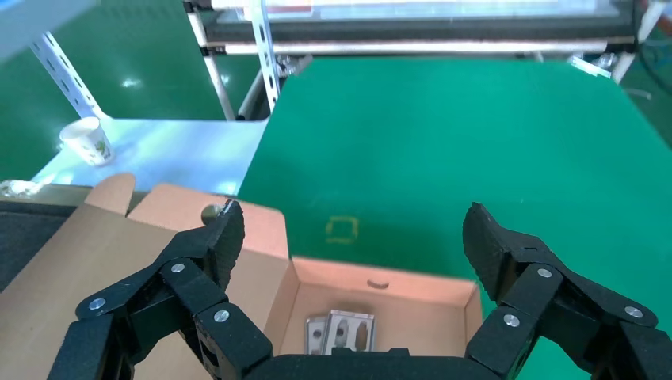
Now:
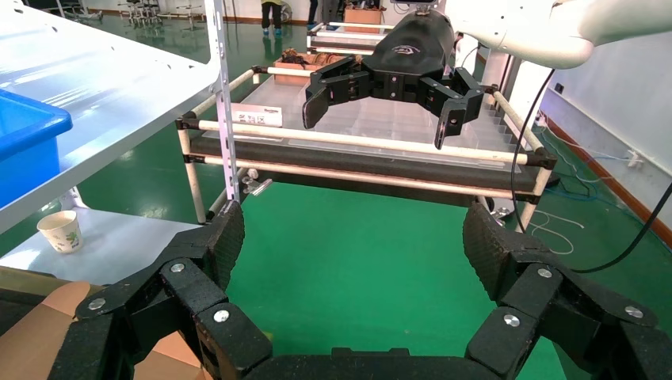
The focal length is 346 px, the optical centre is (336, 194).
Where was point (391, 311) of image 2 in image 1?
[496, 181]
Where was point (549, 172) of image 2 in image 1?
[662, 6]
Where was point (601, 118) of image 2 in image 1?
out of view
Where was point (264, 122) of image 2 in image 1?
out of view
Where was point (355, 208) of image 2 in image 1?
[422, 74]
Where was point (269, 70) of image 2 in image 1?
out of view
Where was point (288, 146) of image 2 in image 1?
[322, 21]
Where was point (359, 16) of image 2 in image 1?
out of view
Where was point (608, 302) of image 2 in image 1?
on the gripper
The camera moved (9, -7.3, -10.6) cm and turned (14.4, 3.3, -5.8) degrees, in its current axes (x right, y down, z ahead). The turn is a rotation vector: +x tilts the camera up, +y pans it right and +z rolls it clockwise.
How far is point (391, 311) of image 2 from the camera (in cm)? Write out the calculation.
Same point in image 1: (496, 181)
Lens distortion: small
With the camera's turn undone = (496, 181) rotated by (-14.4, -3.3, 5.8) degrees = (473, 284)
Shift in x = 473 - 391 = 82 px
Pixels from centre = 473 - 336 = 137 px
Depth = (focal length * move right - pixels from centre * move ahead) / shift = (346 * 9 - 137 * (-10.6)) / 82 = (3114 - (-1452.2)) / 82 = 4566.2 / 82 = 55.7 cm
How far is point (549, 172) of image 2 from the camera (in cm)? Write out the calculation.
Same point in image 1: (662, 6)
Lens distortion: small
With the camera's turn undone = (662, 6) rotated by (-14.4, -3.3, 5.8) degrees = (613, 140)
Shift in x = 613 - 549 = 64 px
Pixels from centre = 613 - 336 = 277 px
Depth = (focal length * move right - pixels from centre * move ahead) / shift = (346 * 9 - 277 * (-10.6)) / 64 = (3114 - (-2936.2)) / 64 = 6050.2 / 64 = 94.5 cm
